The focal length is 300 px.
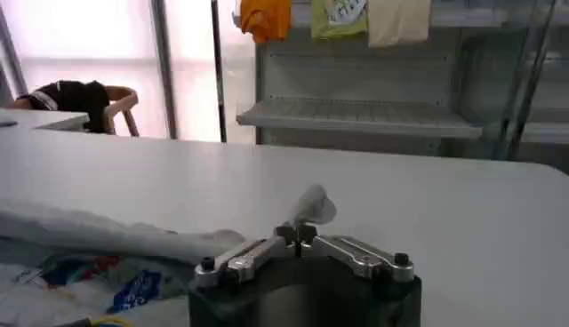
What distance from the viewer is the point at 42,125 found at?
0.811m

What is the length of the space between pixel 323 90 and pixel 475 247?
4.031 ft

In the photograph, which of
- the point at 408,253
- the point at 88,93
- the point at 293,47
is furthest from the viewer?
the point at 88,93

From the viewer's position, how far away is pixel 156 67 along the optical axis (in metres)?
1.883

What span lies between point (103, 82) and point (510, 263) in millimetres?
2382

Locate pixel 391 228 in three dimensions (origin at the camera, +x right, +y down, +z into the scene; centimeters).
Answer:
(12.3, 7.1, 34.9)

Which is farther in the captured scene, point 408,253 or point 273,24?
point 273,24

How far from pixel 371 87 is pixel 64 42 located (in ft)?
6.694

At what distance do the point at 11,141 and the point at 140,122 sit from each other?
147.3 cm

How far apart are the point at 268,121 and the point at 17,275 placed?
3.117 feet

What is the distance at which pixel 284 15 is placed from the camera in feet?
3.359

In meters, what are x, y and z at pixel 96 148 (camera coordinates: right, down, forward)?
(-0.406, -0.043, 0.618)

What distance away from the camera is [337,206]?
1.306ft

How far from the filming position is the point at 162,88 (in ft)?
6.196

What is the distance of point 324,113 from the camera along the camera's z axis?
1217mm

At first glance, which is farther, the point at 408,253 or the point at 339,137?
the point at 339,137

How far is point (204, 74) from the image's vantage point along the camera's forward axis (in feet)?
5.881

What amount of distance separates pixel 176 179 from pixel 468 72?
1.229m

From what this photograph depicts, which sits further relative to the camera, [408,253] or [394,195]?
[394,195]

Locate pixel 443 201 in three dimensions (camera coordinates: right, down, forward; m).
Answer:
(0.218, 0.045, 0.412)

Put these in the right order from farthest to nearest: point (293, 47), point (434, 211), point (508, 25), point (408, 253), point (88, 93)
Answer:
point (88, 93), point (293, 47), point (508, 25), point (434, 211), point (408, 253)

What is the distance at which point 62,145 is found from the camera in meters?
0.644

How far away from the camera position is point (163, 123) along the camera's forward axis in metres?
2.015
